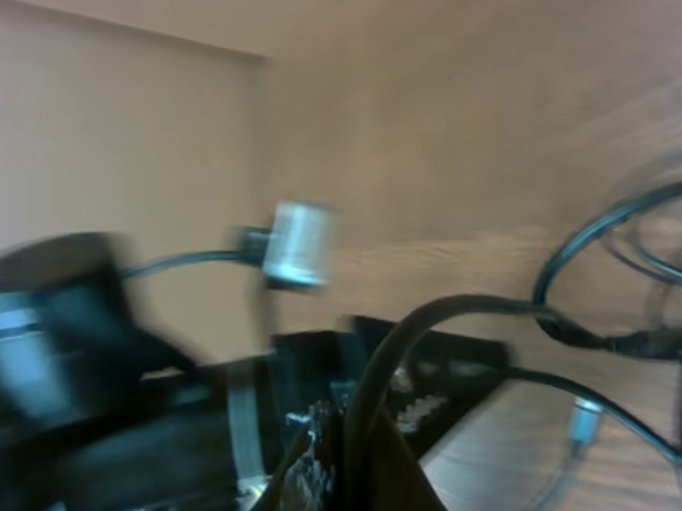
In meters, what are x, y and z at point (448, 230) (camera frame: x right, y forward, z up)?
(0.118, 0.541, 0.028)

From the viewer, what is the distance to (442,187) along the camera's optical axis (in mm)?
548

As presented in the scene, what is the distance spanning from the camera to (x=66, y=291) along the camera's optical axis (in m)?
0.180

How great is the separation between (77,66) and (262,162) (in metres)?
0.358

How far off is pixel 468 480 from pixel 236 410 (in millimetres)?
402

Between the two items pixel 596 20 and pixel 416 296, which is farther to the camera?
pixel 416 296

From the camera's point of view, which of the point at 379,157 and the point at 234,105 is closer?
the point at 379,157

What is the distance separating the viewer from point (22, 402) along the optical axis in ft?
0.624

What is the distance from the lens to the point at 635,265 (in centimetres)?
36.6

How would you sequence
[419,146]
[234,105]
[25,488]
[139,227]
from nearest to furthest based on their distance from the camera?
[25,488]
[419,146]
[139,227]
[234,105]

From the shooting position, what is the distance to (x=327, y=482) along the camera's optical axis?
65 mm

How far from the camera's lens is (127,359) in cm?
20.1

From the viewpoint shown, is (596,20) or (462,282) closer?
(596,20)

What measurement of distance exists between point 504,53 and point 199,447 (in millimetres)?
429

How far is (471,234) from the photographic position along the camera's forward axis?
1.676 feet

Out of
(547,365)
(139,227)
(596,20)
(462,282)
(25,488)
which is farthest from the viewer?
(139,227)

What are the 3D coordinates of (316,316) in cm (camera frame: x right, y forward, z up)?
(-3.9, 82.3, -9.9)

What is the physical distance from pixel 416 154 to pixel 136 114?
598 millimetres

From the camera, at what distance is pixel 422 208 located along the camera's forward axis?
22.77 inches

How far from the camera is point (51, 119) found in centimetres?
87.0

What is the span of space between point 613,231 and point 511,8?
0.760ft

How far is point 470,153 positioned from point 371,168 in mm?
182

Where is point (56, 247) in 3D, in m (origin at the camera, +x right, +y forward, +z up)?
(-0.117, 0.209, 0.004)
